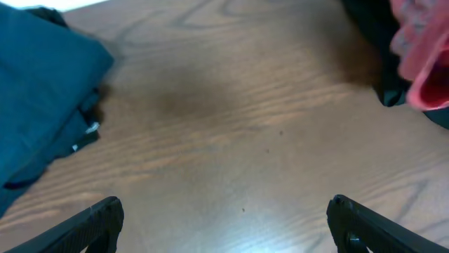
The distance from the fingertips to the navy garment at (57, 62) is 32 cm.
